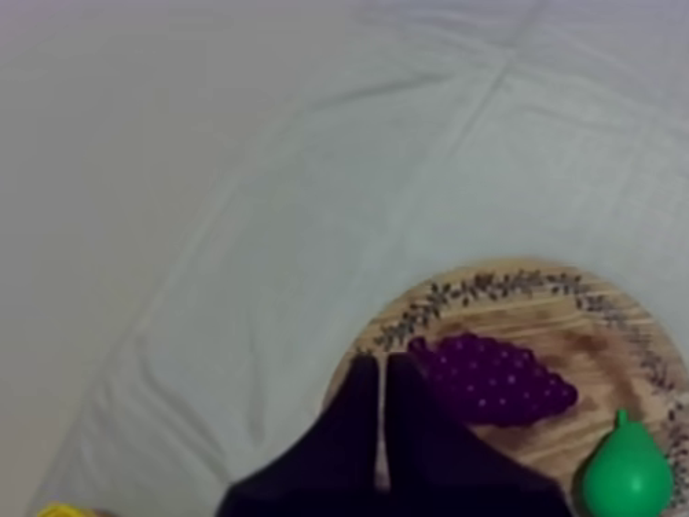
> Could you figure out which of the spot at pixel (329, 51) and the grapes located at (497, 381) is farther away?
the spot at pixel (329, 51)
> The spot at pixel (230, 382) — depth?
496 millimetres
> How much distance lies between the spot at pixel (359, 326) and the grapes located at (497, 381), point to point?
145 millimetres
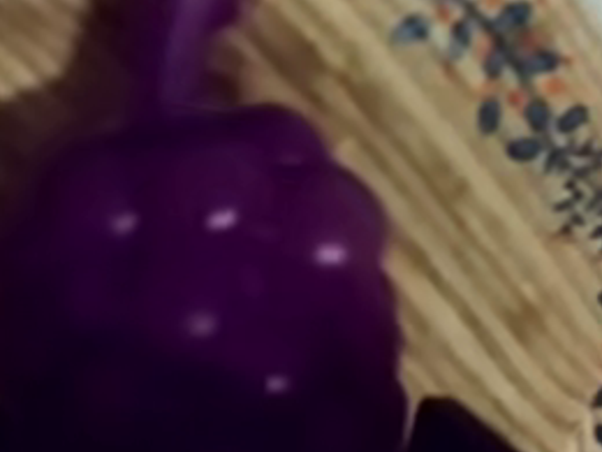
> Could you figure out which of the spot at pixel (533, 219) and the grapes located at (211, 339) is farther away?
the spot at pixel (533, 219)
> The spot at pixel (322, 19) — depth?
161 millimetres
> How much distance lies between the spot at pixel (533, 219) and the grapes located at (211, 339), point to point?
93 millimetres
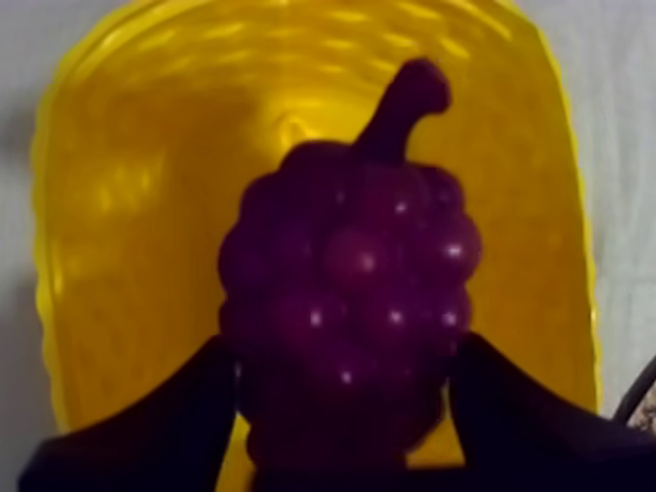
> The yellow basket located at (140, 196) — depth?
228 millimetres
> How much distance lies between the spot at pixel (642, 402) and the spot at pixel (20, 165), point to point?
410 millimetres
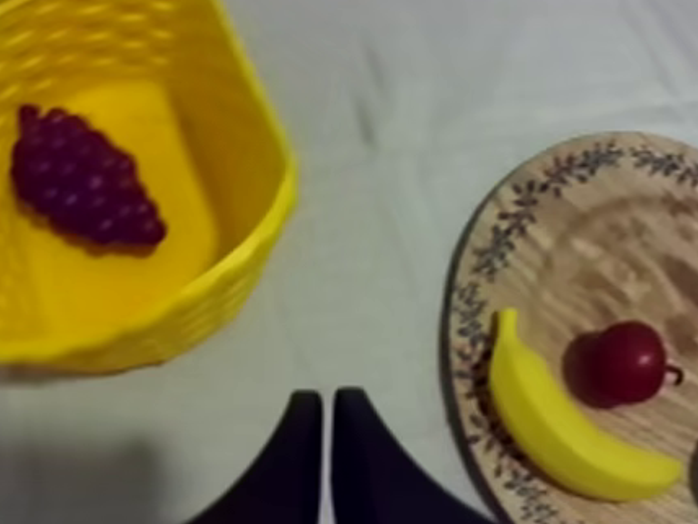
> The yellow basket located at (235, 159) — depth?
351 millimetres
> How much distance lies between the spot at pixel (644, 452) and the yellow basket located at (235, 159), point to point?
290 millimetres
